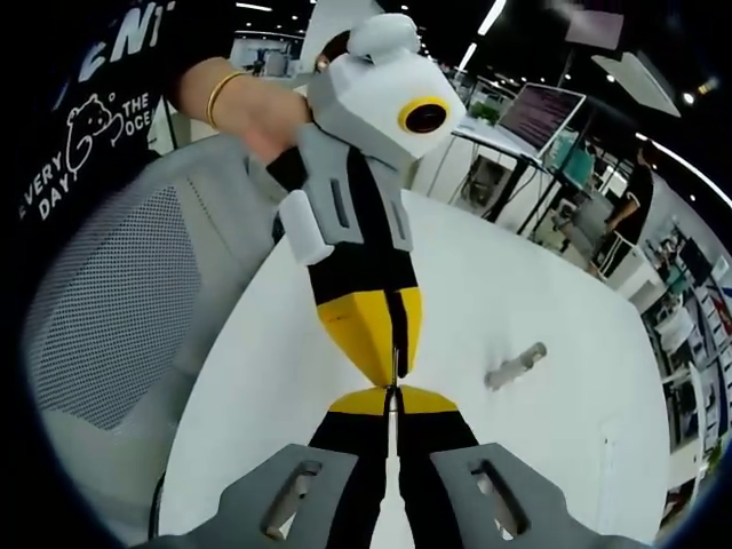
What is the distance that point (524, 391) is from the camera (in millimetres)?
246

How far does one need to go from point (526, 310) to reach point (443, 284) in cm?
15.9

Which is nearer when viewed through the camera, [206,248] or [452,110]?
[452,110]

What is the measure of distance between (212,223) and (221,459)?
0.24 meters

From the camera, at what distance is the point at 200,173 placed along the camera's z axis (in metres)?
0.19

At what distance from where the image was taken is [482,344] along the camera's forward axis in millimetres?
280

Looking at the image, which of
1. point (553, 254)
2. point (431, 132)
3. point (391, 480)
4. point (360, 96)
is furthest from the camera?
point (553, 254)

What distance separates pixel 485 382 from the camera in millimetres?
245

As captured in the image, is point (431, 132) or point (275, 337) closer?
point (431, 132)

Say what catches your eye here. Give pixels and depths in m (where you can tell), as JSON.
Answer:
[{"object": "monitor", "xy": [547, 112], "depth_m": 0.417}, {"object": "mesh chair", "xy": [126, 309]}, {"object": "desk", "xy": [492, 137], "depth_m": 0.464}]

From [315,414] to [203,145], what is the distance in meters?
0.30

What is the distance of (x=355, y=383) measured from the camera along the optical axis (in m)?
0.21

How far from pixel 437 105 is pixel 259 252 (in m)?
0.27

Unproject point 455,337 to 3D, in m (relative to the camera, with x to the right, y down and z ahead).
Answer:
(0.091, 0.071, 0.278)

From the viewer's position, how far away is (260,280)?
260 millimetres

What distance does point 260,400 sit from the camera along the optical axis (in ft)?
0.58

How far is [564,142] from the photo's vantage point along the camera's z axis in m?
1.18

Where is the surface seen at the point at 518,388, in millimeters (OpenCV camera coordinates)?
(174, 137, 248)
